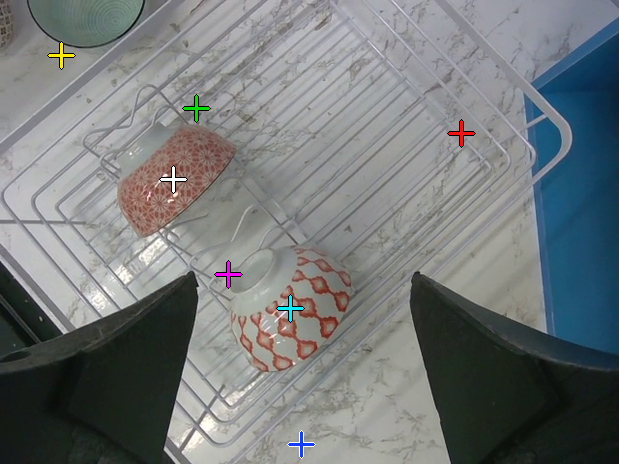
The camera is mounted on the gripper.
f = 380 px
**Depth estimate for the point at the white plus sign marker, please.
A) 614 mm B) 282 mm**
B) 282 mm

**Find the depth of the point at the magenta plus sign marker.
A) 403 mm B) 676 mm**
A) 403 mm

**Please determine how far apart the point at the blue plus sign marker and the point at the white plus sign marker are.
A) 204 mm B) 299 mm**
B) 299 mm

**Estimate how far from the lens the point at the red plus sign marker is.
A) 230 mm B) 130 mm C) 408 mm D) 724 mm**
C) 408 mm

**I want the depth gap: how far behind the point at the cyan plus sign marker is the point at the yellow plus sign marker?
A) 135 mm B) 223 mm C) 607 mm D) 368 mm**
A) 135 mm

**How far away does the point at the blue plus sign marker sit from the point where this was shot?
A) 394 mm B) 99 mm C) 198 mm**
A) 394 mm

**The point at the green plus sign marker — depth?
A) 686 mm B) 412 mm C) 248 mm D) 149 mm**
B) 412 mm

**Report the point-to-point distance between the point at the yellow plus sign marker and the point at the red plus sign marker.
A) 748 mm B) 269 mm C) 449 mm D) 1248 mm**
C) 449 mm

